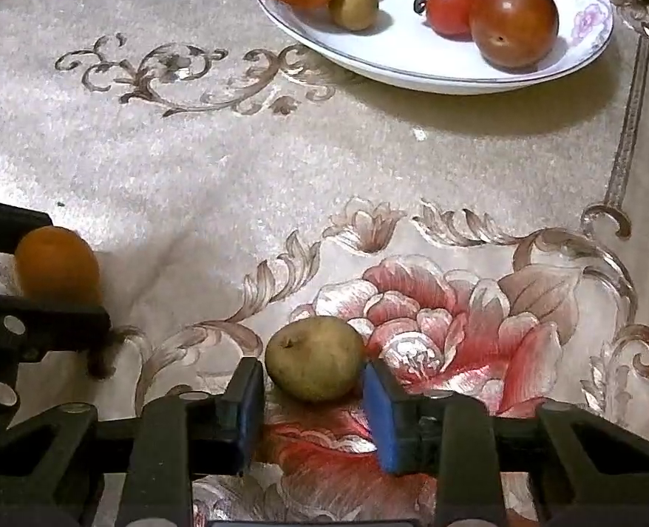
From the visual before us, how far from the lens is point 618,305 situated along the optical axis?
180 millimetres

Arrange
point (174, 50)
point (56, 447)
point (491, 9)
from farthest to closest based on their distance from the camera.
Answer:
point (174, 50) → point (491, 9) → point (56, 447)

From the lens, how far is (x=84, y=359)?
0.571ft

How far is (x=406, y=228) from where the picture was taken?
201mm

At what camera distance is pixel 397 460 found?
0.097 m

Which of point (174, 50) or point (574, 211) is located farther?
point (174, 50)

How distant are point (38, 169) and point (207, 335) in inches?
4.55

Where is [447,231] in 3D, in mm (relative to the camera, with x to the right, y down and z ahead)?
(46, -12, 200)

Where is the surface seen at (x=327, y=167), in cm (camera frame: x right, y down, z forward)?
(0.1, -3.8, 21.7)

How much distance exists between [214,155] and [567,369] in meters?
0.159

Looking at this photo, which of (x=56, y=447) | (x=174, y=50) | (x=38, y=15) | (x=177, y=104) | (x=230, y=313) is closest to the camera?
(x=56, y=447)

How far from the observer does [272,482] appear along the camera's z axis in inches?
6.08

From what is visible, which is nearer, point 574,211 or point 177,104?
point 574,211

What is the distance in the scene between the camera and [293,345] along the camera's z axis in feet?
0.455

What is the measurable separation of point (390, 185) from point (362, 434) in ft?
0.321

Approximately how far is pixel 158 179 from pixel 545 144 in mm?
166

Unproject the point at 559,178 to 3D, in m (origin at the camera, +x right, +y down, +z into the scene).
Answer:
(0.098, -0.035, 0.212)

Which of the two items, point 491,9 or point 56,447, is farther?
point 491,9

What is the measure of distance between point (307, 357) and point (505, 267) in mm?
91

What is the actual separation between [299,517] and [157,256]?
10.5cm

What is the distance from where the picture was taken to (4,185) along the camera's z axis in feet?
0.697

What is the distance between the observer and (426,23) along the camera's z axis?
25.7 centimetres

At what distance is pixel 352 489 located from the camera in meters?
0.153
